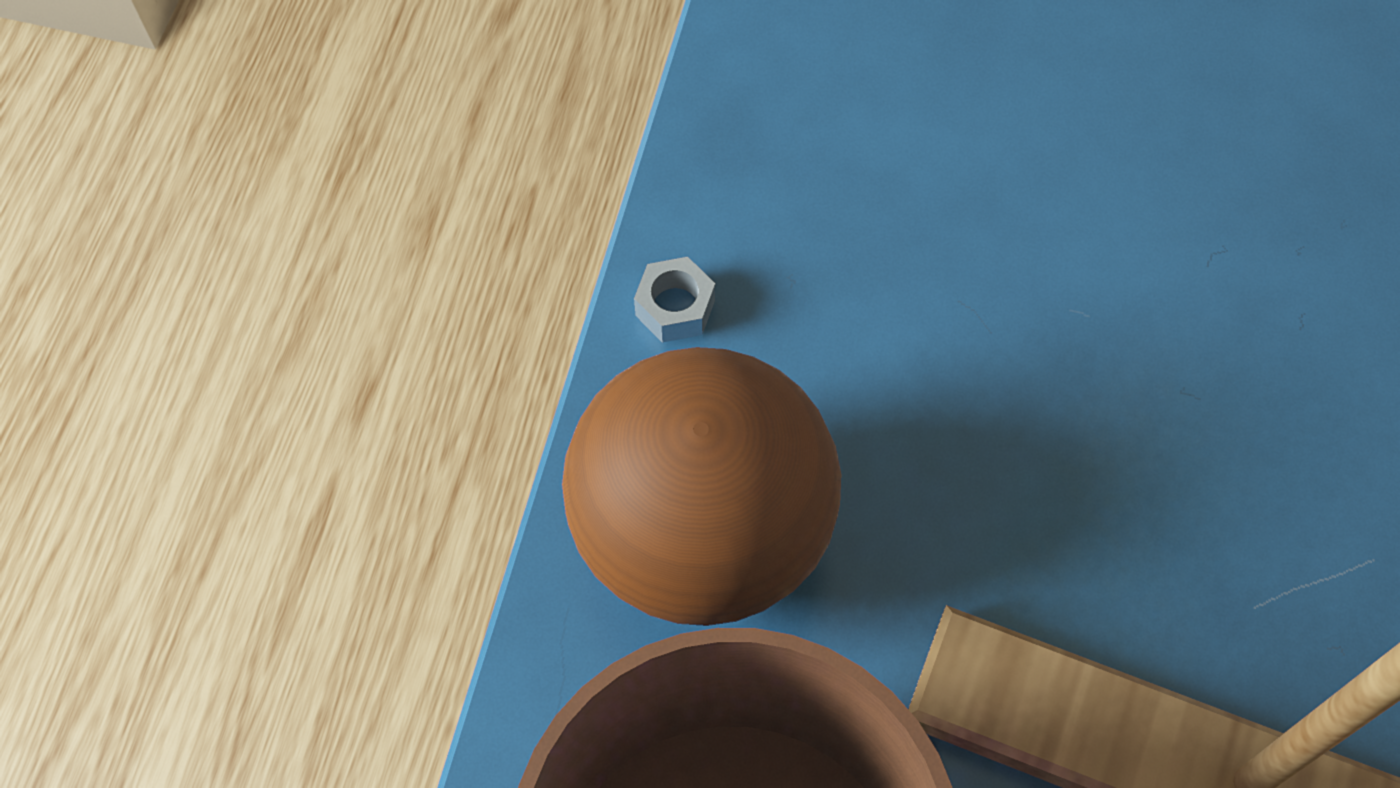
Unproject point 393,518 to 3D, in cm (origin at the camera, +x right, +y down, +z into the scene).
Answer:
(-23.7, 9.6, 130.2)

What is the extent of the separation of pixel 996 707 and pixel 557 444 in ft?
0.433

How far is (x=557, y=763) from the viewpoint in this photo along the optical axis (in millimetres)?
348

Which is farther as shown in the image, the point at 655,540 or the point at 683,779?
the point at 683,779

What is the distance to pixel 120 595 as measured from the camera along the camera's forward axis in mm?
1277

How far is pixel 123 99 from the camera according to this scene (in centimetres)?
146.9

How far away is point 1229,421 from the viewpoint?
447 mm

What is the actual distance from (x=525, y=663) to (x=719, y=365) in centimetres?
9.4

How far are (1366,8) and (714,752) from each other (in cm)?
29.8

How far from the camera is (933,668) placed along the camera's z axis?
0.407 m

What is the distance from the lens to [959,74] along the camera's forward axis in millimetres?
495

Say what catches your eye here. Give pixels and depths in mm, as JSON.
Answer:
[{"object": "ball", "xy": [701, 486], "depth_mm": 371}]

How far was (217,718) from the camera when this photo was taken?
123.6cm

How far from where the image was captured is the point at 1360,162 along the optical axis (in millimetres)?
481

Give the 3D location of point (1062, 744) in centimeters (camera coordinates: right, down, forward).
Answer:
(8.6, 8.3, 39.9)

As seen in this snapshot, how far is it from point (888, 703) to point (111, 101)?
1296 mm

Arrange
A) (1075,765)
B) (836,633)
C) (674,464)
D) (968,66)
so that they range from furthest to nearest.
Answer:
(968,66) → (836,633) → (1075,765) → (674,464)

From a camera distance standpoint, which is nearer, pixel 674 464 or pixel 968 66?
pixel 674 464
